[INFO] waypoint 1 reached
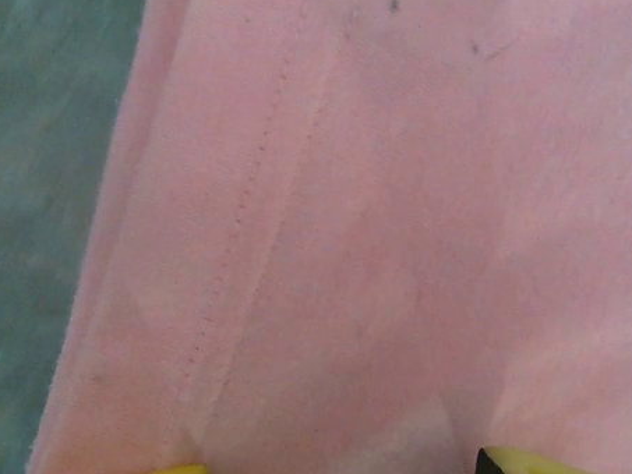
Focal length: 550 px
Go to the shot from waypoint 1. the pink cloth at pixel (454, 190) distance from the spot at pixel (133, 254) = 5.5 cm
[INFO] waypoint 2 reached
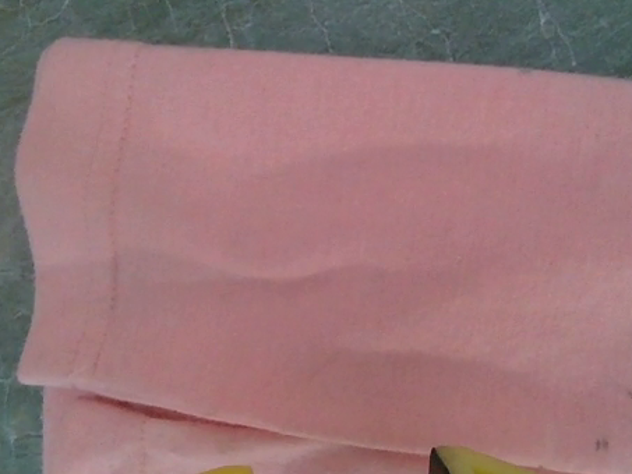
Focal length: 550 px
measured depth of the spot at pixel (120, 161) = 14.3 cm
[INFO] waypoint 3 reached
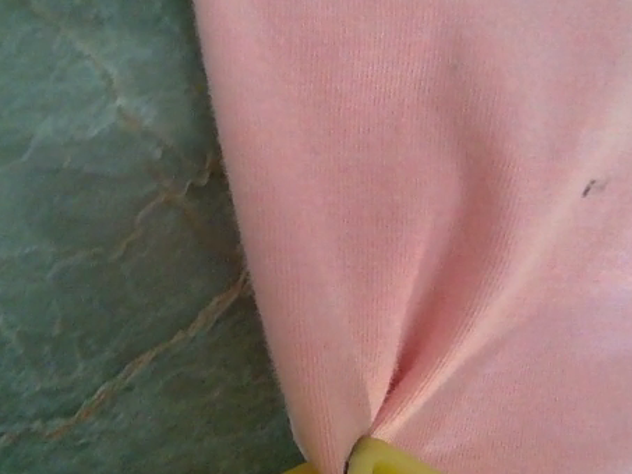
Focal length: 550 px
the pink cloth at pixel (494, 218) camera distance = 9.4 cm
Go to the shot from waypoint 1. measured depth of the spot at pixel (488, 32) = 9.3 cm
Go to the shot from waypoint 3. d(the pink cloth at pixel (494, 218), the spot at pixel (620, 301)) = 3.8 cm
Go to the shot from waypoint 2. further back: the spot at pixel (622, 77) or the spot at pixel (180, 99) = The spot at pixel (180, 99)
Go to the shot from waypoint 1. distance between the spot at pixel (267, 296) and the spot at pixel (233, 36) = 4.3 cm
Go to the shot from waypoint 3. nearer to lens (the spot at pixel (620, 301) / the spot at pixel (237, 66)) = The spot at pixel (237, 66)
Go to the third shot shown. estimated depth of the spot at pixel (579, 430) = 10.5 cm
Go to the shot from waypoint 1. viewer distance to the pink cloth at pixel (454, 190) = 9.3 cm
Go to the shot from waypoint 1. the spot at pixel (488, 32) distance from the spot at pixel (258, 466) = 8.4 cm
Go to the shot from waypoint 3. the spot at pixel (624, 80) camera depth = 10.3 cm
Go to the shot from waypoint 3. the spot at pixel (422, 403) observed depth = 9.4 cm
